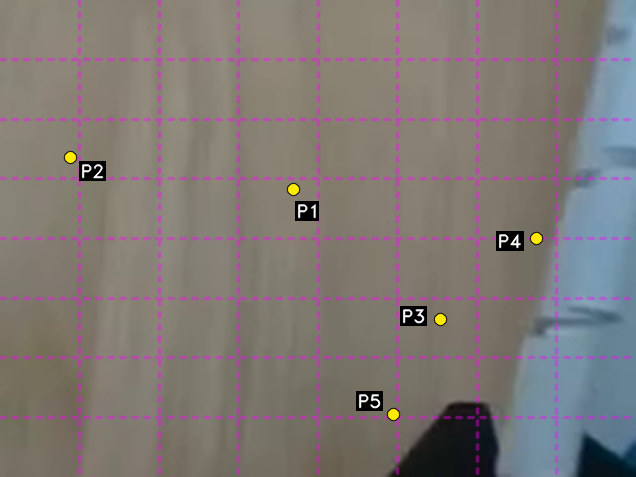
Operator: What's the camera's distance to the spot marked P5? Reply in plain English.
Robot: About 5.1 in from the camera.
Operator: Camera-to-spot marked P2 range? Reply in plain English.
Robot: That's 5.6 in.
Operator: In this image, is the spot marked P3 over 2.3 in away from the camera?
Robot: yes
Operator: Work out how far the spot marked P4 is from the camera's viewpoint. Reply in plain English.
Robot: About 5.3 in.
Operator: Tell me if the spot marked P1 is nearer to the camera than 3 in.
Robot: no
